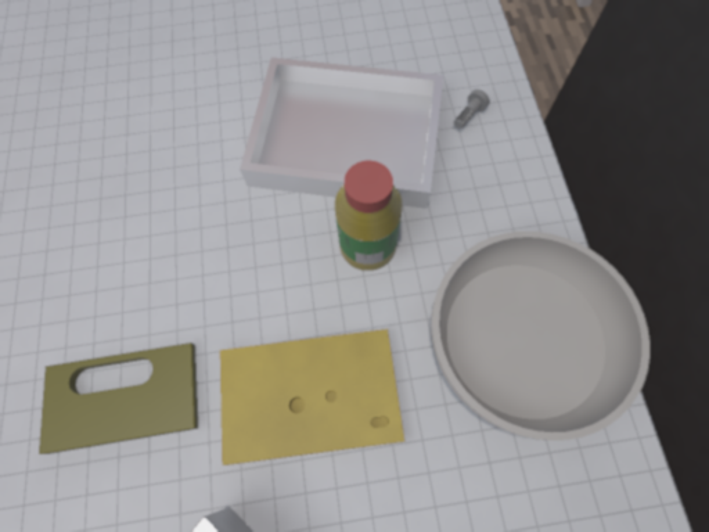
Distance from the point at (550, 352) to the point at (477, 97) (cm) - 21.8 centimeters
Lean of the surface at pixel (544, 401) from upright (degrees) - 90 deg
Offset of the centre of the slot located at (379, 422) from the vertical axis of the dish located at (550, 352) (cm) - 11.9 centimeters
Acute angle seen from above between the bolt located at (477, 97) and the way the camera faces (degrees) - 42 deg
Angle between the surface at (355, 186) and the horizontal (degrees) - 1 deg
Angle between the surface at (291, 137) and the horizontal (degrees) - 0 deg
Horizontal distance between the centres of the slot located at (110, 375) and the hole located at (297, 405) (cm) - 13.3 centimeters
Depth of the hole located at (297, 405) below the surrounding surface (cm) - 0.8 centimeters
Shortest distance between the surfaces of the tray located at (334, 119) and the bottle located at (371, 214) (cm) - 1.5 centimeters
